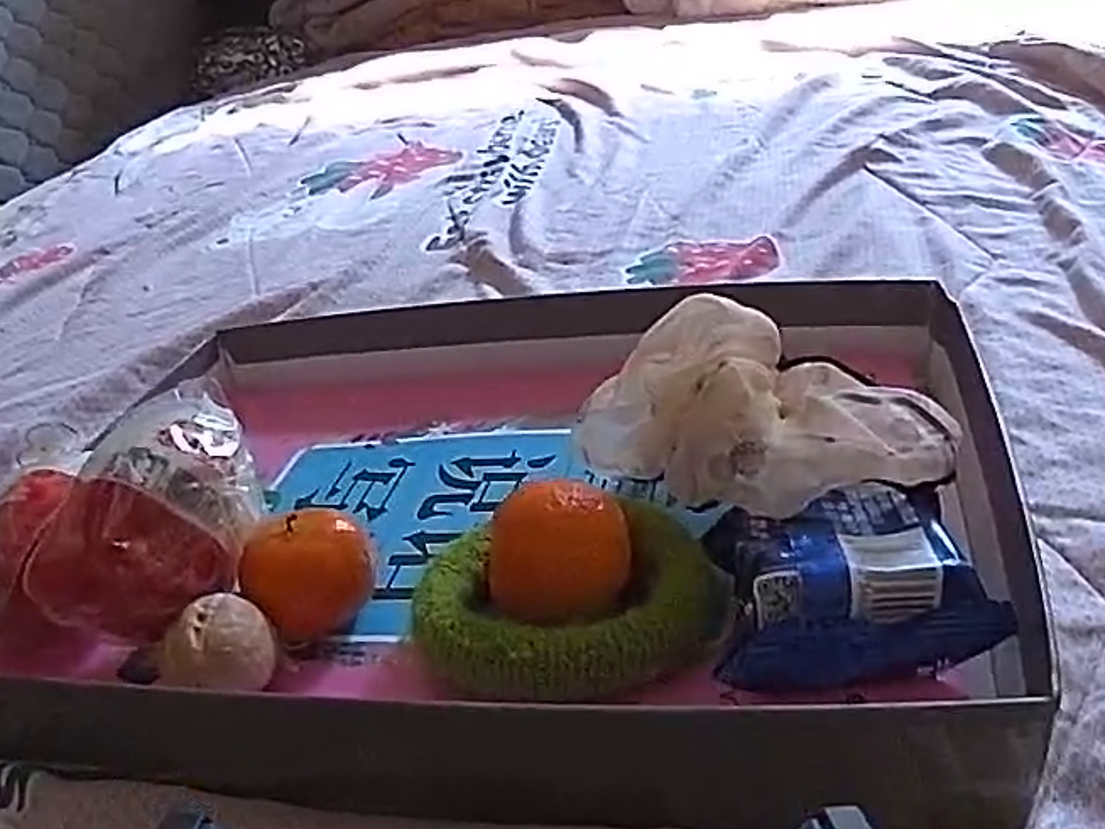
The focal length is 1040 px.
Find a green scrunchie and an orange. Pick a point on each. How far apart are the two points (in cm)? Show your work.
Green scrunchie: pixel (507, 661), depth ≈ 23.5 cm
Orange: pixel (563, 546), depth ≈ 24.9 cm
Gap across the image ≈ 2.9 cm
Depth gap = 24.9 - 23.5 = 1.4 cm
Total distance = √(gap across the image² + depth gap²) = √(2.9² + 1.4²) = 3.2 cm
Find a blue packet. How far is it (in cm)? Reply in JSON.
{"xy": [845, 591], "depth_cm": 21.8}
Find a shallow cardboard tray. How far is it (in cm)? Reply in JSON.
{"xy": [948, 767], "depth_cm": 18.8}
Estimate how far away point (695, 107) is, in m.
0.67
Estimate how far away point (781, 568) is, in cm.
22.3
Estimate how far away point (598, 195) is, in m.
0.56
